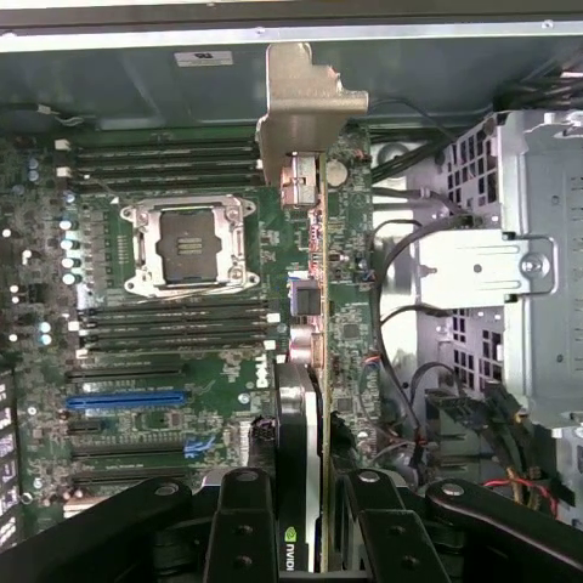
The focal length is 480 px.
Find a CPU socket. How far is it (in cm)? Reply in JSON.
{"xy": [188, 237], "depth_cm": 36.6}
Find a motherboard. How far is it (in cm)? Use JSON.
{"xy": [146, 286], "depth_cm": 36.7}
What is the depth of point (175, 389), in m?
0.372
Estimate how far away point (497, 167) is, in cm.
30.1
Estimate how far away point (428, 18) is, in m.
0.222
